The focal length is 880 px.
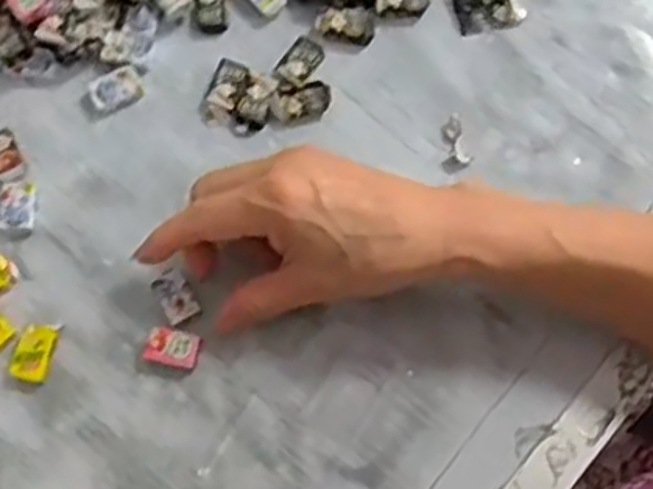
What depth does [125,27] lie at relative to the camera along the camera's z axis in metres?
0.482

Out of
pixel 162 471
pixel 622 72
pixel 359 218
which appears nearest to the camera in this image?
pixel 359 218

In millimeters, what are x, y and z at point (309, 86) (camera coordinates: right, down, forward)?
(-9, -84, 468)

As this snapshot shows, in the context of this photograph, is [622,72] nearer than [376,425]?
No

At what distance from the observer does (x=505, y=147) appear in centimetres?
46.8

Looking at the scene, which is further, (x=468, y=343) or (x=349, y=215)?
(x=468, y=343)

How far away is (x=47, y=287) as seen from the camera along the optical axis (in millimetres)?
451

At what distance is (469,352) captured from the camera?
0.440 m

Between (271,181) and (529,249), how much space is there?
0.388ft

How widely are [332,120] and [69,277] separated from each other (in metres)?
0.160

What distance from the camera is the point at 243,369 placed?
43.9cm

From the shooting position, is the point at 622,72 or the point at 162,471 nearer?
the point at 162,471

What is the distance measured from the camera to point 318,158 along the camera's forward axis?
1.332 feet

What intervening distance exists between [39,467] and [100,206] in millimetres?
135

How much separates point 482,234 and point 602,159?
0.114 metres

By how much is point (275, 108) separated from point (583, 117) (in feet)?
0.539

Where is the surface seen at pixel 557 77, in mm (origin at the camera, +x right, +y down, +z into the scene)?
(124, -90, 473)

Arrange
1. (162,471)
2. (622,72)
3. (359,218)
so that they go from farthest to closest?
(622,72)
(162,471)
(359,218)

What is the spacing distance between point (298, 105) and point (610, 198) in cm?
17.1

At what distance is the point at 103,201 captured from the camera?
0.466m

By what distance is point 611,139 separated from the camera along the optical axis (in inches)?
18.35

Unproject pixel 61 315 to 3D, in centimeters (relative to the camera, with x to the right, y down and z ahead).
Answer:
(-13.4, 3.6, 44.7)

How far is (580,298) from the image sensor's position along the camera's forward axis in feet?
1.322
